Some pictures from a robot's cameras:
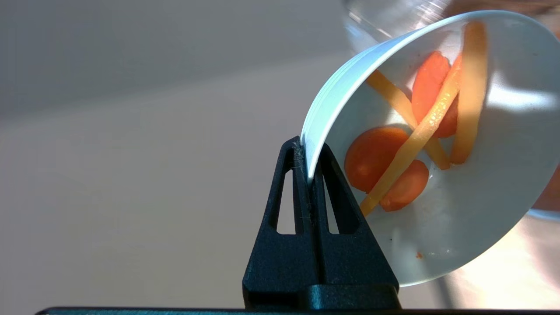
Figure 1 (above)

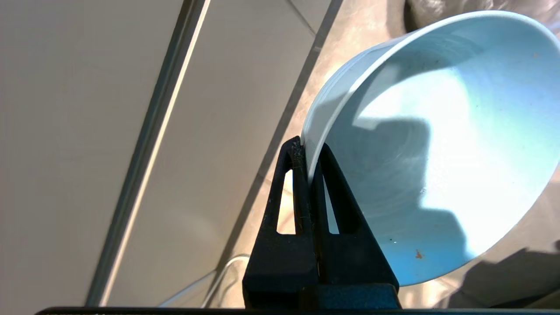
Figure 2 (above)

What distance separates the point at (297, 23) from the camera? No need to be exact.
0.51 m.
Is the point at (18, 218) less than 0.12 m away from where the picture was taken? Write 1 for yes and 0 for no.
0
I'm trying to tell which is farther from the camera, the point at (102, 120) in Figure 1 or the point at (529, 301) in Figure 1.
The point at (529, 301) in Figure 1.
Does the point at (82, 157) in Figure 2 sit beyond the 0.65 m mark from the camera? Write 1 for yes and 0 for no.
0
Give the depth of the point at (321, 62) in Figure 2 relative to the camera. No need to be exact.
0.69 m.
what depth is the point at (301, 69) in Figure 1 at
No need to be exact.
0.41 m.
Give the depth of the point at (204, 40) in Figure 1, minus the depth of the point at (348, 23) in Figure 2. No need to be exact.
-0.36 m.
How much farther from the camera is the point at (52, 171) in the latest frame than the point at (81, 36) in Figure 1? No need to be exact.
0.03 m.
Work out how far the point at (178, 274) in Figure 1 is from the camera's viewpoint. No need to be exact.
0.25 m.
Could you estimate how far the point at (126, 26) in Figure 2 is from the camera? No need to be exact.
0.26 m.
